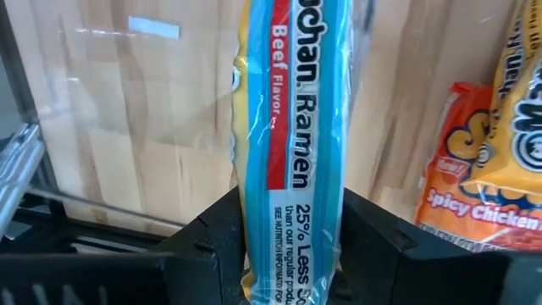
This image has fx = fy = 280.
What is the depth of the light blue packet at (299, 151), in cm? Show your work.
True span ≈ 3.0 cm
Opposite edges: (235, 150), (344, 153)
Span in pixels = √((344 − 235)² + (153 − 150)²) = 109 px
Depth = focal length × true span / span in pixels = 280 × 3.0 / 109 = 7.7 cm
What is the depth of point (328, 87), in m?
0.07
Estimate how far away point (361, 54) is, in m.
0.18
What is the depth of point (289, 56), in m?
0.07
